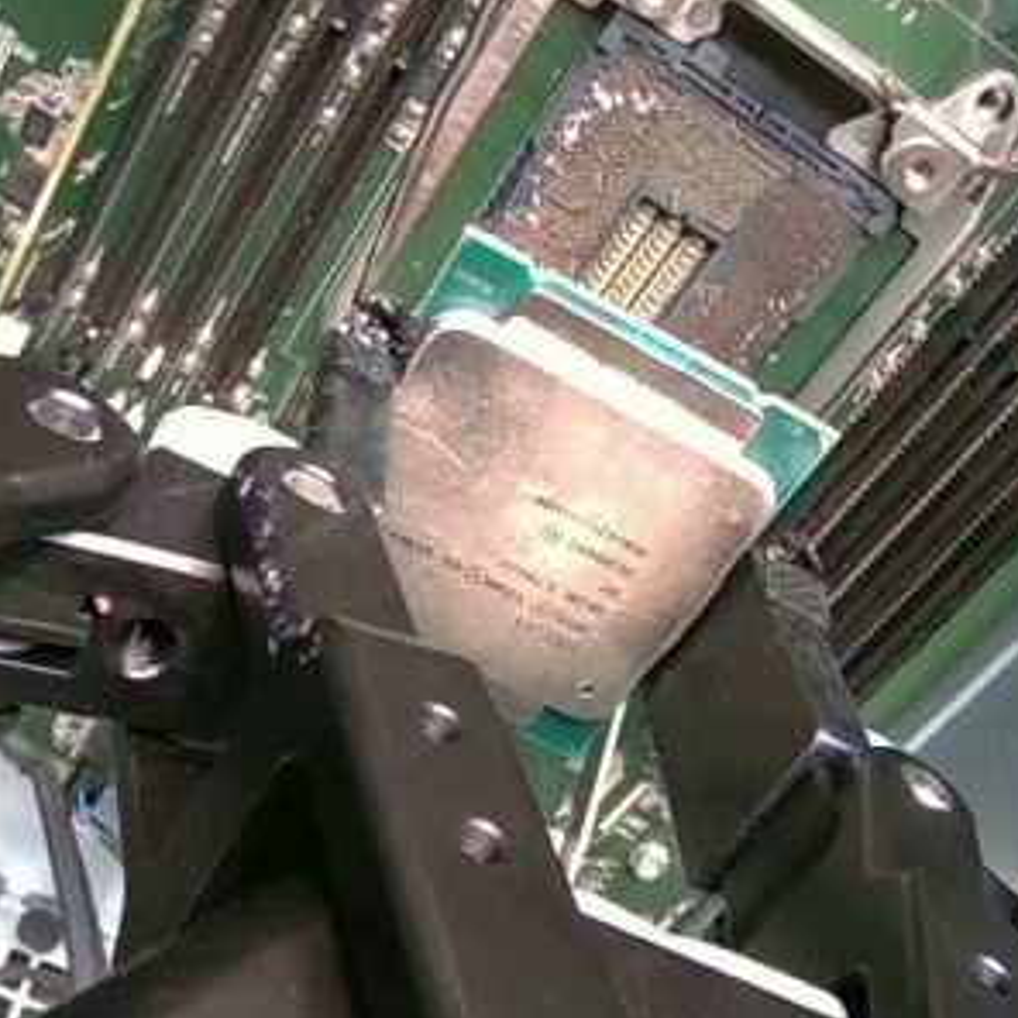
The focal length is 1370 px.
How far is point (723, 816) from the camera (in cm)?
13.0
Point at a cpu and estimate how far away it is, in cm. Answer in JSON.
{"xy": [565, 531], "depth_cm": 13.9}
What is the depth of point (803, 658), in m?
0.133
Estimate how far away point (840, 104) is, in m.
0.194
